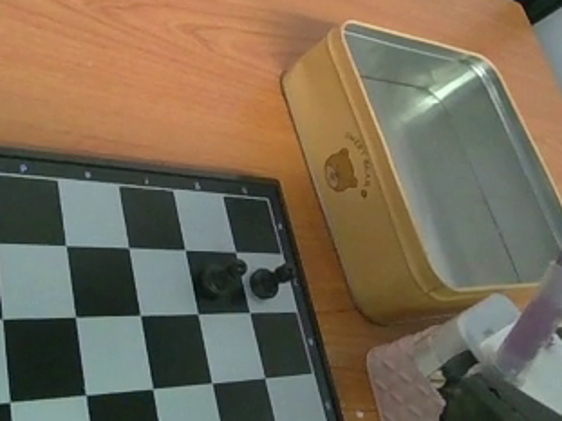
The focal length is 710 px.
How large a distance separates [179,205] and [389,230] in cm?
12.7

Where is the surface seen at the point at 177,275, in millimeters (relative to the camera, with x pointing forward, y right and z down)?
(330, -48, 30)

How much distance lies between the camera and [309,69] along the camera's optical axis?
0.457m

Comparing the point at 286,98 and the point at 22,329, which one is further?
the point at 286,98

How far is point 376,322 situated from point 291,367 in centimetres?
9.6

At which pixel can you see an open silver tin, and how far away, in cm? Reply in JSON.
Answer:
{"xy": [441, 170], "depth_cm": 56.1}

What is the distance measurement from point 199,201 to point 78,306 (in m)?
0.094

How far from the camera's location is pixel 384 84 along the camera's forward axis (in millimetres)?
553

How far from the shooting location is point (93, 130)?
353 millimetres

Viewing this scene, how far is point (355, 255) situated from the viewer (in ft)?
1.406

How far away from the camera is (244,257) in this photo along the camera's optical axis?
0.364m

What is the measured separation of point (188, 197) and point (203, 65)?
0.113 meters

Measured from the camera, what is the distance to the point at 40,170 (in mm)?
303

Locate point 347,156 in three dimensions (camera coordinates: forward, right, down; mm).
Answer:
(434, 39, -33)

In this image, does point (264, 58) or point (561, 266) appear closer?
point (561, 266)

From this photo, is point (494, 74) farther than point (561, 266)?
Yes

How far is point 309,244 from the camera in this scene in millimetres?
426

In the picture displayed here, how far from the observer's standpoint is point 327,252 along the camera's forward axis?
1.425 feet
